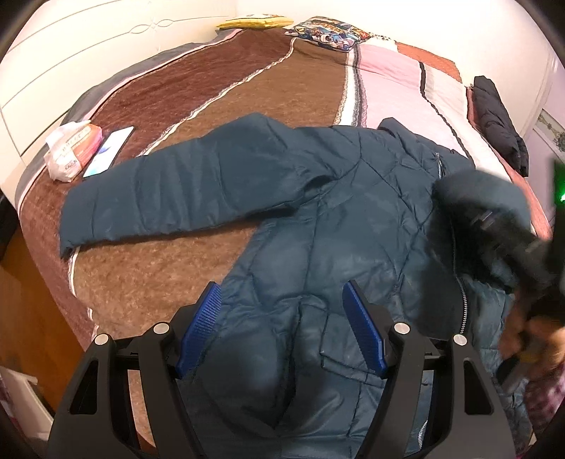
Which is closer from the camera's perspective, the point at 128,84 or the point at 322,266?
the point at 322,266

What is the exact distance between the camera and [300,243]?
0.692 ft

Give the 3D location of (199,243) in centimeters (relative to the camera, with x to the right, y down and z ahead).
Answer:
(-8.9, 1.4, 23.1)

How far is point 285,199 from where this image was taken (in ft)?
0.699

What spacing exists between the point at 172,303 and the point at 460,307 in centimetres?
32.1

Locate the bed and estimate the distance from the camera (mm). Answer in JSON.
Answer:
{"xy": [198, 92], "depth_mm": 439}

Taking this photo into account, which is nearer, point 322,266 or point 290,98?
point 322,266

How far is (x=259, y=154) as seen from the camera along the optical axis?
244mm

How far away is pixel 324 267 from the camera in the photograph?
0.201 metres

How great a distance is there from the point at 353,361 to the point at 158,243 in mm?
238

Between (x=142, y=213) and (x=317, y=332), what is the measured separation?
22.8cm

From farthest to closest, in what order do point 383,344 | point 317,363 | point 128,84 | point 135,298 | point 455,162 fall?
1. point 128,84
2. point 455,162
3. point 135,298
4. point 317,363
5. point 383,344

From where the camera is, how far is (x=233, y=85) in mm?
469

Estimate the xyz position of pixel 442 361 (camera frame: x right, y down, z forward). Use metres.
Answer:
(0.063, 0.050, 0.055)

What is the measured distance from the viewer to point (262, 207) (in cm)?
21.3

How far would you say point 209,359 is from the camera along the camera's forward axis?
14.5 centimetres

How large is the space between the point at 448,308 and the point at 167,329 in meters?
0.261

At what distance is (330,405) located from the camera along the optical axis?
13.2 cm
